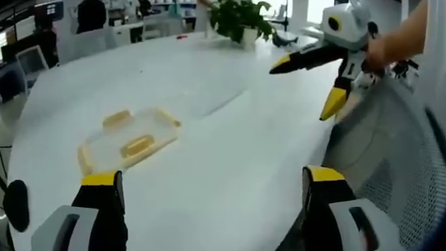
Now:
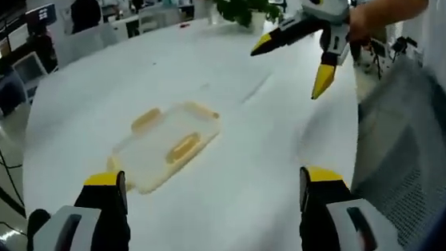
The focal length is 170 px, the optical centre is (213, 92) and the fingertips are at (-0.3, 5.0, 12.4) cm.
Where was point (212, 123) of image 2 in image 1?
[172, 130]
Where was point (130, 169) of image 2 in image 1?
[97, 159]
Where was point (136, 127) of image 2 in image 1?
[107, 124]
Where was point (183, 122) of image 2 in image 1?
[148, 126]
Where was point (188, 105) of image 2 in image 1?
[156, 111]
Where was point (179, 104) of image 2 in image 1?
[150, 109]
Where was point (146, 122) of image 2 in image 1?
[117, 121]
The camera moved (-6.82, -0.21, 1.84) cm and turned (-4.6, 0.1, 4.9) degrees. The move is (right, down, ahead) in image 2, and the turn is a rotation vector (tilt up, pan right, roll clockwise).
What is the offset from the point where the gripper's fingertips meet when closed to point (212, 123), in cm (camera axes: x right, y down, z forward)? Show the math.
Match in image 1: (172, 130)
Lens distortion: small
Corrected for the turn = (172, 130) rotated by (4.6, -0.1, -4.9) degrees = (175, 119)
Shift in x = 175 - 212 = -37 px
Pixels from centre = 175 - 213 = -38 px
Depth = (focal length * move right - pixels from centre * move ahead) / shift = (170 * (-6.82) - (-38) * 1.84) / (-37) = (-1159.4 - (-69.92)) / (-37) = -1089.48 / (-37) = 29.4 cm
Right of the camera = (x - centre x) * depth / focal length = (212 - 213) * 29.4 / 170 = -0.2 cm
Down from the camera = (y - centre y) * depth / focal length = (123 - 92) * 29.4 / 170 = 5.4 cm
From the fingertips = (right, down, depth) - fingertips = (-0.2, 5.4, 29.4) - (-0.3, 5.0, 12.4) = (0.1, 0.4, 17.0) cm
Would the fingertips close on that exact spot? no
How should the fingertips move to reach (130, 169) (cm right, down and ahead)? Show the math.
Match in image 1: (97, 159)
Lens distortion: too large to triangulate
Depth ~ 20.9 cm
Right of the camera ~ -12.1 cm
Down from the camera ~ 11.2 cm
From the fingertips = (right, down, depth) - fingertips = (-12.1, 11.2, 20.9) - (-0.3, 5.0, 12.4) = (-11.8, 6.2, 8.5) cm
Would the fingertips close on that exact spot? no
